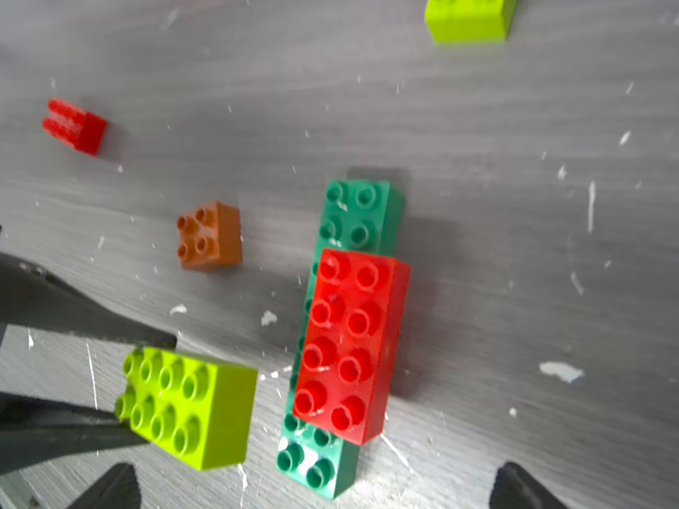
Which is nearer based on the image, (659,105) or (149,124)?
(659,105)

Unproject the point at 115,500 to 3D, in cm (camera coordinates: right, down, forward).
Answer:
(-4.8, 4.9, 8.0)

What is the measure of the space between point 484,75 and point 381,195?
0.07 m

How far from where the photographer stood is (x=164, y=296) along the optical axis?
26.2 centimetres

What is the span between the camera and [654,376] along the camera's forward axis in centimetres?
13.0

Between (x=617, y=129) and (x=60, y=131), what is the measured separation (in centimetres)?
39.2

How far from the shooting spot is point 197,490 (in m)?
0.22

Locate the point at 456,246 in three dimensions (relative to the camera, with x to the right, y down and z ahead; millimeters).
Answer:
(49, -3, 167)

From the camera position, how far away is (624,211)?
14.0cm

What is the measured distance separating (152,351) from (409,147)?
0.461 ft

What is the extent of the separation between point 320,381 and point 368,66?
148 millimetres

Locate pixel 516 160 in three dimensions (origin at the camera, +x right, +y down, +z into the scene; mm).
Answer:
(70, -35, 160)

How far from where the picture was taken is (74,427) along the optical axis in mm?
145

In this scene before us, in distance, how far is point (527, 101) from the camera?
16.1cm

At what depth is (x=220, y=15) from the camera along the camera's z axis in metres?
0.27

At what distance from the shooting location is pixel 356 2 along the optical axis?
0.21 m

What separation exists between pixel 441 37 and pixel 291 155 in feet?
0.31

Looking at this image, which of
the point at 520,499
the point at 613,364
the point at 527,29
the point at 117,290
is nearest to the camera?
the point at 520,499

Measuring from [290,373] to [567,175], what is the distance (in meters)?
0.15

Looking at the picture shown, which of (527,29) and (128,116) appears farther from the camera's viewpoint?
(128,116)

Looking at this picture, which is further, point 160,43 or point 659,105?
point 160,43

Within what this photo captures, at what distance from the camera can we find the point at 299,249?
0.21m

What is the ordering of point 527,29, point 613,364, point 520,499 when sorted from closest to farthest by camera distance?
point 520,499 < point 613,364 < point 527,29
